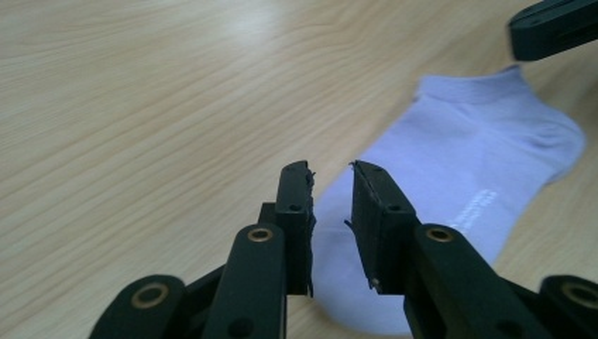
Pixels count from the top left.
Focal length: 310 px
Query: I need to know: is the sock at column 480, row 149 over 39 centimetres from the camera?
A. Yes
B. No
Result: B
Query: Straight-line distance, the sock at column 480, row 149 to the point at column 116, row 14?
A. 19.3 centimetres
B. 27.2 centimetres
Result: B
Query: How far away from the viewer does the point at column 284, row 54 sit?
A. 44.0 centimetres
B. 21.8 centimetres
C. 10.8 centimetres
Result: B
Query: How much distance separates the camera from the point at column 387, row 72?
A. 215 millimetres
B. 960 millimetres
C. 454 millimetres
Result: A
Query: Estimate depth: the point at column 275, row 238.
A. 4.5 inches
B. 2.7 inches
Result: B
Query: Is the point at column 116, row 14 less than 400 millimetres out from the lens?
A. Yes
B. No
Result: A
